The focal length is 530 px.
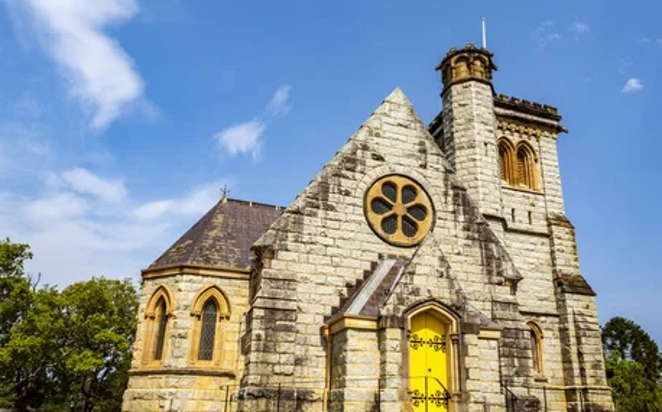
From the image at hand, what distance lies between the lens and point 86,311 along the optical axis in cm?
3086

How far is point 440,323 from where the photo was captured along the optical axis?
1473 cm

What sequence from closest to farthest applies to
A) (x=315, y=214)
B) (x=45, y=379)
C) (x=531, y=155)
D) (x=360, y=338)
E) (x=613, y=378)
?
1. (x=360, y=338)
2. (x=315, y=214)
3. (x=531, y=155)
4. (x=45, y=379)
5. (x=613, y=378)

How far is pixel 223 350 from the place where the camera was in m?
17.6

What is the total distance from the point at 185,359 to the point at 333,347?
17.2 feet

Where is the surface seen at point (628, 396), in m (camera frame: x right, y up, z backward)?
(24.06, -15.45, -41.31)

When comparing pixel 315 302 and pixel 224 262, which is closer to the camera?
pixel 315 302

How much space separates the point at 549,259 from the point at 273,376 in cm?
1450

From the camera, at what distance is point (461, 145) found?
2261cm

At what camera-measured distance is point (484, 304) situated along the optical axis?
55.7ft

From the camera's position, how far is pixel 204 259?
18.7 meters

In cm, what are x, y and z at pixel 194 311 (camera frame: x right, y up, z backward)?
(-458, -356, -1790)

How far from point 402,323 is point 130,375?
956cm

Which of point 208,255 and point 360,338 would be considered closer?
point 360,338

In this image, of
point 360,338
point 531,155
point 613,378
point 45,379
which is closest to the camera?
point 360,338

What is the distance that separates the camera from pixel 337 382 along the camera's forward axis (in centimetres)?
1429

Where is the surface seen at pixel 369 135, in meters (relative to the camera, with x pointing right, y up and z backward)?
(1.37, 2.49, -18.62)

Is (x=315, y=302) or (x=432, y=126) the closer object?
(x=315, y=302)

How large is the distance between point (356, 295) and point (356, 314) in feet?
4.84

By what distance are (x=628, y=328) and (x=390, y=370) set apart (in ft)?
163

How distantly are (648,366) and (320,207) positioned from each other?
1922 inches

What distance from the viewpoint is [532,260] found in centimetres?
2287

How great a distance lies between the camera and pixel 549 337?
21528 millimetres
